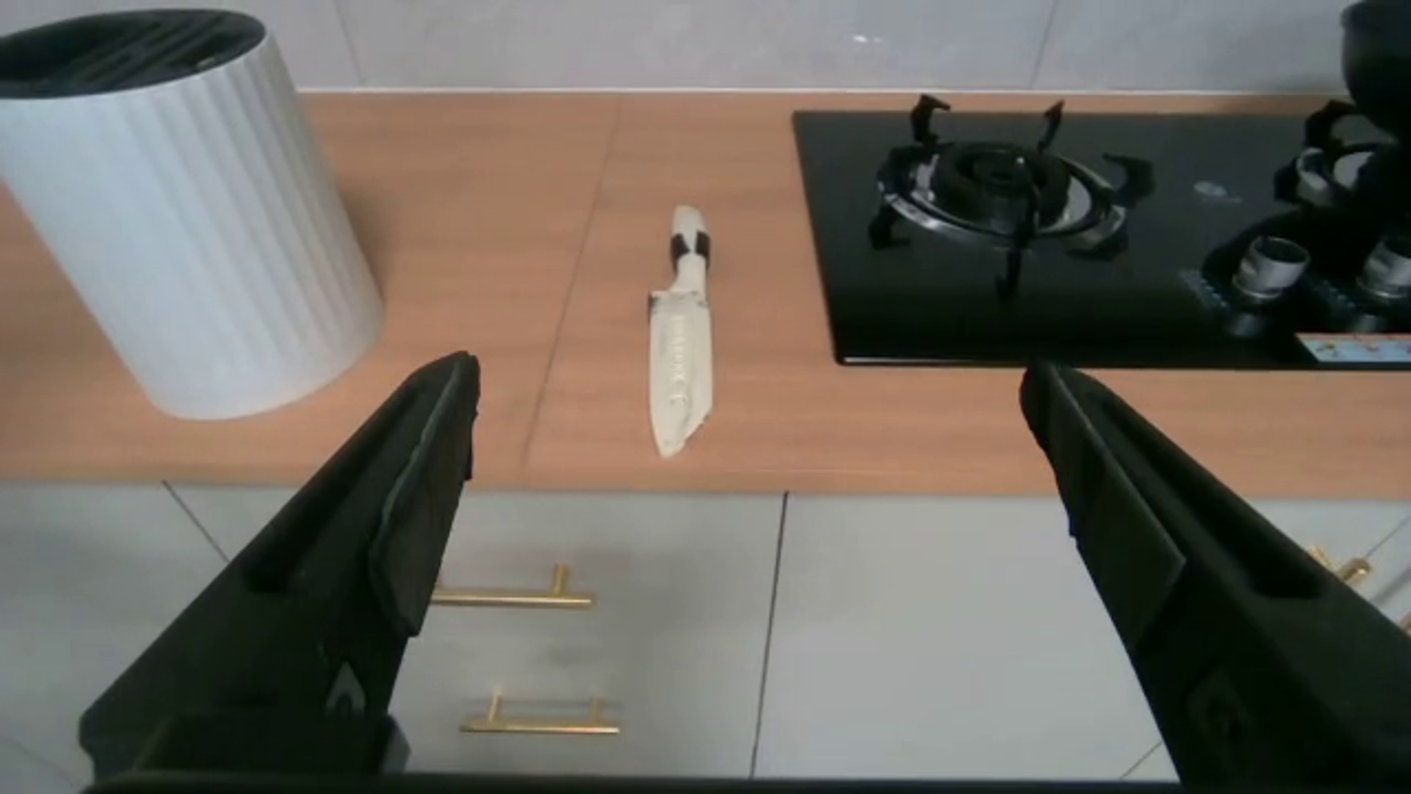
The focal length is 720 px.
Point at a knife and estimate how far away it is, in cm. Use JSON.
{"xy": [677, 309], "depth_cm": 49.7}
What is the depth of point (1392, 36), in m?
0.598
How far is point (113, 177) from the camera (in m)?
0.331
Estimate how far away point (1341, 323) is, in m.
0.513
